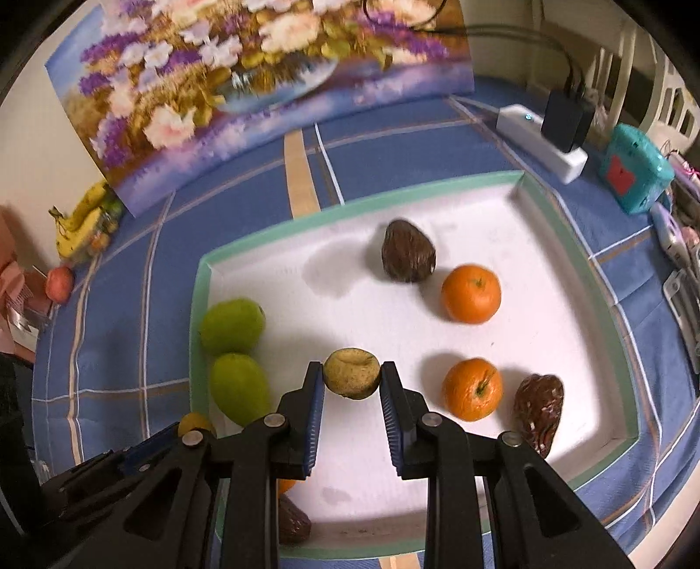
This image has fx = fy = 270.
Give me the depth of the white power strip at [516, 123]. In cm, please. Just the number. 21.2
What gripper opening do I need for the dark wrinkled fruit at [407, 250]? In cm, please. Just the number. 3.6
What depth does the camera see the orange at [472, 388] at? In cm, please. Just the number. 12.5
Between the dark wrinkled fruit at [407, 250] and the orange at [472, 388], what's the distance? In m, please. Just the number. 0.092
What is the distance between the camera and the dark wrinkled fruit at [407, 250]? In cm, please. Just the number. 16.6
